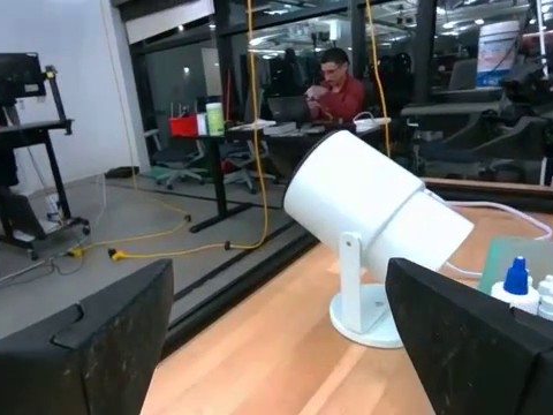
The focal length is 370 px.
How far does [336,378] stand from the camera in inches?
13.03

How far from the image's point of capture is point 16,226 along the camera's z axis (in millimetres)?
2738

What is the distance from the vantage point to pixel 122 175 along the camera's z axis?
4458mm

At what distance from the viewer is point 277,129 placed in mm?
2356

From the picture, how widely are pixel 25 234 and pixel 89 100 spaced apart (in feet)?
6.278

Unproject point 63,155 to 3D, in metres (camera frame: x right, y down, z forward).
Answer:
(-2.329, -0.573, 3.907)

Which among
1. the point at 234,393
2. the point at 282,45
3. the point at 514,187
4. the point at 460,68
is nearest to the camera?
the point at 234,393

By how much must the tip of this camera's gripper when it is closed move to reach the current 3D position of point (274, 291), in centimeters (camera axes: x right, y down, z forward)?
(-0.5, 8.7, 36.7)

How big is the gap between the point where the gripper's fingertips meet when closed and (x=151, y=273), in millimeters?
39

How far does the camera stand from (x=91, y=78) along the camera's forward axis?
4.039 meters

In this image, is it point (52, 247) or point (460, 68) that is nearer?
point (460, 68)

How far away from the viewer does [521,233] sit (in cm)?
58.8

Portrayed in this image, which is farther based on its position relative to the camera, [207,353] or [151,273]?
[207,353]

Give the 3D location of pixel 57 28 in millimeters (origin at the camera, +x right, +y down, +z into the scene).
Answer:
(-2288, -1866, 3709)

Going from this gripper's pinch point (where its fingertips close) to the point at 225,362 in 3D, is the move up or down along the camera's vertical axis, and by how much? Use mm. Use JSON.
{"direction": "down", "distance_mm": 131}

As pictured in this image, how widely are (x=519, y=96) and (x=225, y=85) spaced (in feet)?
11.224

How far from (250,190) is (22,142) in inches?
75.18

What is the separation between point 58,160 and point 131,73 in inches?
53.94

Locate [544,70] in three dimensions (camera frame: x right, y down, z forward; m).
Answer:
(0.363, -0.186, 0.533)

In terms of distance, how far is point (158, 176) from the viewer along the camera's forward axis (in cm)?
424.6

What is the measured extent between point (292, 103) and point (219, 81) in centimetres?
171.9

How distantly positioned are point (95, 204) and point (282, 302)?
12.484 feet

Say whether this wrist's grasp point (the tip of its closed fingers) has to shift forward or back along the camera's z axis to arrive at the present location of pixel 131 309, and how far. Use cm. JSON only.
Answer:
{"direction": "back", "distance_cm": 3.6}

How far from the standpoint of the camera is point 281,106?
7.947 feet

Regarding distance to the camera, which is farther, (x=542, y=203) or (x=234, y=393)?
(x=542, y=203)

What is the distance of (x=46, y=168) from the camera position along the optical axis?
3.028 metres

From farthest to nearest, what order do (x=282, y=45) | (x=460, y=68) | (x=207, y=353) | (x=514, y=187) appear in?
(x=282, y=45), (x=460, y=68), (x=514, y=187), (x=207, y=353)
